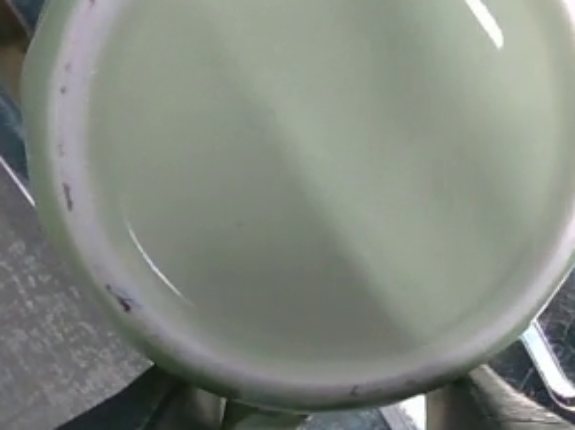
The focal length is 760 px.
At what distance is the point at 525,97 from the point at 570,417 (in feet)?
0.470

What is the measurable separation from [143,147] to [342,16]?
0.098 feet

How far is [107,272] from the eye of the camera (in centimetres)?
9.9

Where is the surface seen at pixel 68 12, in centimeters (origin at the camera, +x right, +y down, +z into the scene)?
(-2.6, -2.4, 9.2)

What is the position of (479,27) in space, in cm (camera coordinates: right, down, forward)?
(2.5, -2.4, 9.7)

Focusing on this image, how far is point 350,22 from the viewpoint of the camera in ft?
0.314

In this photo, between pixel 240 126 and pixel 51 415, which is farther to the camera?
pixel 51 415

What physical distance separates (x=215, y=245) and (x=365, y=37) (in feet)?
0.108

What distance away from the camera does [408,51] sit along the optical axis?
9.7 centimetres

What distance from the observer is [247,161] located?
98mm

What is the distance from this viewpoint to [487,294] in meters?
0.104

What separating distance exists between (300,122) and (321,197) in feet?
0.033

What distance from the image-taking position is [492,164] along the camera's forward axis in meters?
0.101

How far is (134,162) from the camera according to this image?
0.096 meters

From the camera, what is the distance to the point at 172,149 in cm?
9.6

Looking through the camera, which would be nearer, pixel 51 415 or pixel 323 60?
pixel 323 60

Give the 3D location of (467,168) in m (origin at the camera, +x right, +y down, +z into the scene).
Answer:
(0.024, -0.006, 0.101)

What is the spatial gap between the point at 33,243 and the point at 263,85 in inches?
4.32

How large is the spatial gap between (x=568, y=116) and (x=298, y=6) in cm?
3.9

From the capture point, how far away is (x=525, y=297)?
106 mm

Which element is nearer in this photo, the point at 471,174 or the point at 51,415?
the point at 471,174
